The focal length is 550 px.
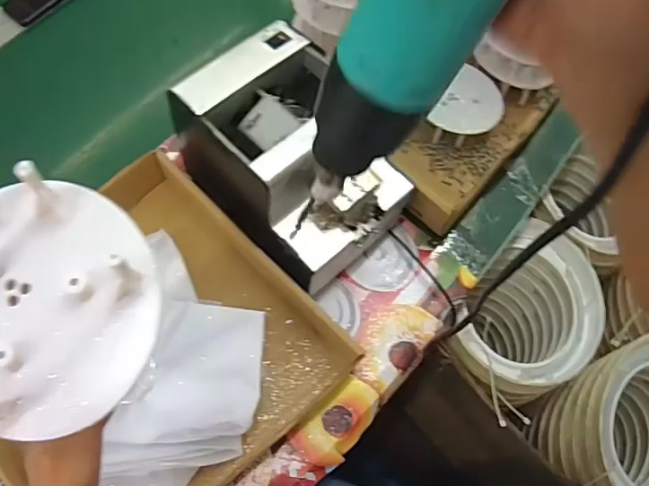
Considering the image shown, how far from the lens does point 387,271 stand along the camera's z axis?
53.7 cm

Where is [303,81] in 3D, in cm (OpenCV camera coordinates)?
(-1.7, -15.2, 50.4)

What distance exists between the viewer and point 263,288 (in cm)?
49.1

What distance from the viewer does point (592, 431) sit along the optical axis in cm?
54.3

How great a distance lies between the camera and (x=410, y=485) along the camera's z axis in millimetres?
1160

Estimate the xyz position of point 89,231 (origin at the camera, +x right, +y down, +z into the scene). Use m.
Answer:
(-0.092, -0.005, 0.204)

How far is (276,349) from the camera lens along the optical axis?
1.580 feet

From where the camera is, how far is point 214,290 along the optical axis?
507 millimetres

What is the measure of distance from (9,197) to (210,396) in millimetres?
284

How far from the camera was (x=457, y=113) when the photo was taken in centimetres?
56.7

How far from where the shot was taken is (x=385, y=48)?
0.137 meters

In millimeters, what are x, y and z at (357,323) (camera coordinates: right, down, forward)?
(31, 75, 512)

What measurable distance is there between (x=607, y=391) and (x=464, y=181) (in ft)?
0.952

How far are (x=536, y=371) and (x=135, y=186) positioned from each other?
0.497 meters

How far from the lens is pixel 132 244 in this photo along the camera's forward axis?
20.6cm
